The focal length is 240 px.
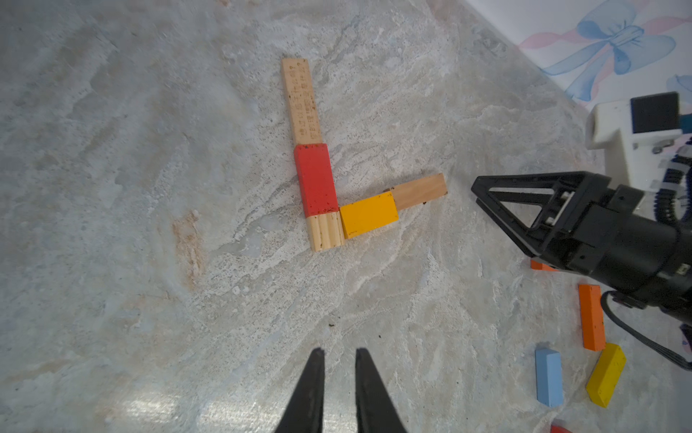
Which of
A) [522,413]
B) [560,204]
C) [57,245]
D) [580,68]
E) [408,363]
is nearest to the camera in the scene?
[57,245]

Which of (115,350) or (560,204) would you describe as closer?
(115,350)

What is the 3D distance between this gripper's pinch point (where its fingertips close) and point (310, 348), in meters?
0.137

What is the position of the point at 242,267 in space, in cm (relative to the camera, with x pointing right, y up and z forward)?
(-8.3, -3.7, 20.2)

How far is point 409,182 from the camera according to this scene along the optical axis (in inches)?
10.17

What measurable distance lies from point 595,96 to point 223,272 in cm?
66.7

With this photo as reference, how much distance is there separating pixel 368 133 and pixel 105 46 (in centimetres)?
22.3

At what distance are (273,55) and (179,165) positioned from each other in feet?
0.422

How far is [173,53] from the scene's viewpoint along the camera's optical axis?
0.197 m

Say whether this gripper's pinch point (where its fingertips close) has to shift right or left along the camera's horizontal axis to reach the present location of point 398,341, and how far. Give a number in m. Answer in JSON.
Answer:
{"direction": "right", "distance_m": 0.059}

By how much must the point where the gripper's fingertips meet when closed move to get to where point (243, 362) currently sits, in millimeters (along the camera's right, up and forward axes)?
(-79, -57, 101)

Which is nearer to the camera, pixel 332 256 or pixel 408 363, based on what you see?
pixel 332 256

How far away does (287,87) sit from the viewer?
0.216 meters

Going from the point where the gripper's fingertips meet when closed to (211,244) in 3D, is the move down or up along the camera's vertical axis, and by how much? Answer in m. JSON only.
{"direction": "up", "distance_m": 0.032}

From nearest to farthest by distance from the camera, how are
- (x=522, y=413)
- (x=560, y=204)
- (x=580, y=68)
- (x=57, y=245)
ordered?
(x=57, y=245), (x=560, y=204), (x=522, y=413), (x=580, y=68)

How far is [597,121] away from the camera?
0.213 metres

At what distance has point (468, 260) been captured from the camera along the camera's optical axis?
0.298 meters

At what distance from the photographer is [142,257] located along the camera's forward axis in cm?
17.7

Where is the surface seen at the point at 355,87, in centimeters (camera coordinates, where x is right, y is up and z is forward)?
(1.5, 13.3, 26.0)

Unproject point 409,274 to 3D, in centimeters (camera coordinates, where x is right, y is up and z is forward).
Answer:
(7.5, -5.6, 26.4)

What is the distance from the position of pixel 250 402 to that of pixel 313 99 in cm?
24.7

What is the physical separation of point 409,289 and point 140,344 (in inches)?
9.29

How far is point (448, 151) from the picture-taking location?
30.3 cm

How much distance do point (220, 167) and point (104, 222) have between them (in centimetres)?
8.5

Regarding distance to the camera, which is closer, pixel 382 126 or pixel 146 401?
pixel 146 401

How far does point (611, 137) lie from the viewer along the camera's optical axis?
0.208 meters

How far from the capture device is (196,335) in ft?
0.608
